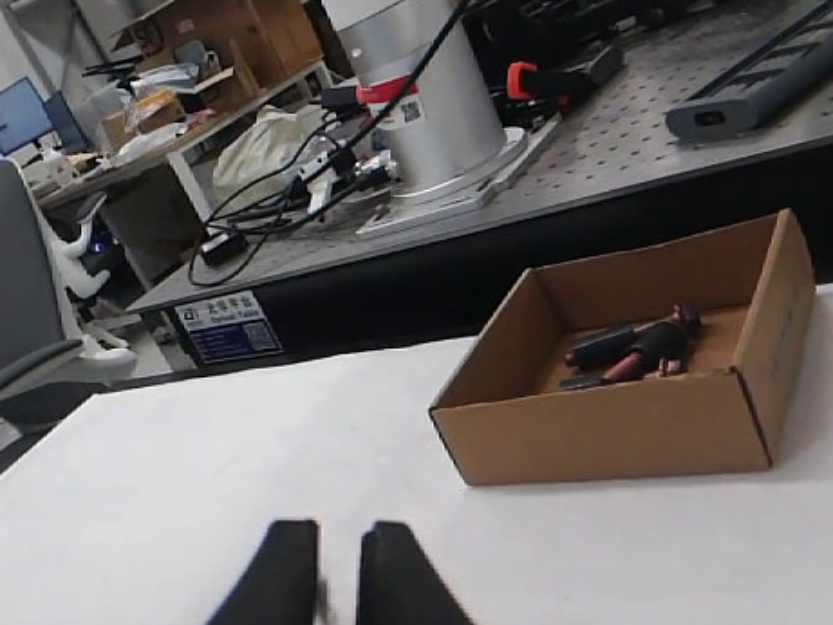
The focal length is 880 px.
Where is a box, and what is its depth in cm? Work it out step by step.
Position in the image: (617, 432)
Edges: (432, 421), (806, 331)
Size in the image = √((806 − 432)² + (421 − 331)²) = 385 px
Actual size ≈ 18.4 cm
Distance = focal length × actual size / size in the image = 880 × 18.4 / 385 = 42.1 cm
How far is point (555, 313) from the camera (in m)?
0.539
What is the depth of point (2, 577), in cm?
64.1
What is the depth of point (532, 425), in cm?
41.3
